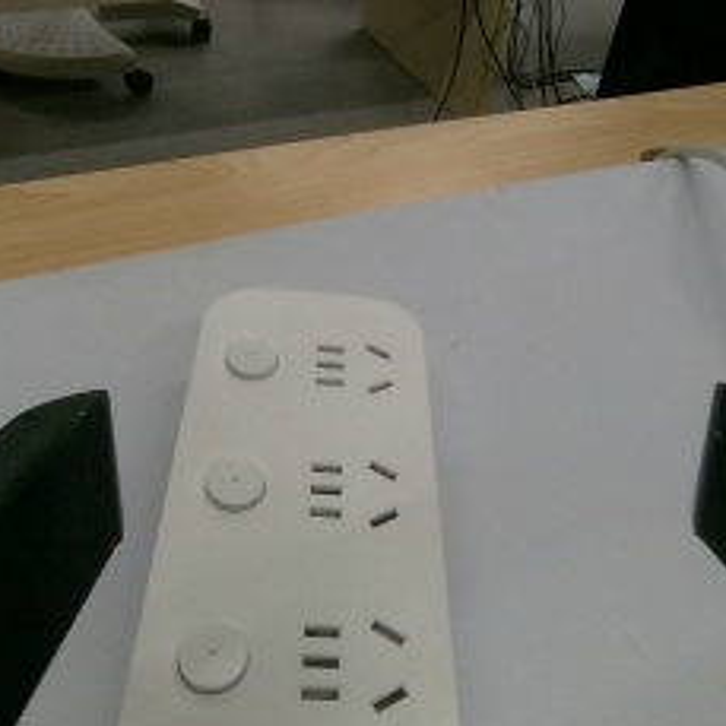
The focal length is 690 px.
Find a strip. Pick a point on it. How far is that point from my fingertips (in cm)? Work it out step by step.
Where the fingertips would meet: pixel (395, 426), depth ~ 11.4 cm
Strip: pixel (299, 524), depth ~ 16.4 cm
Ahead = object depth - fingertip depth = 16.4 - 11.4 = 5.0 cm
Right of the fingertips ~ -1.8 cm
Down from the fingertips ~ 2.7 cm
Distance = sqrt(ahead**2 + right**2 + down**2) = sqrt(5.0**2 + (-1.8)**2 + 2.7**2) = 6.0 cm
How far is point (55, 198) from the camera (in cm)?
32.6
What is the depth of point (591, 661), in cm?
18.1
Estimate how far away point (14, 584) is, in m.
0.071
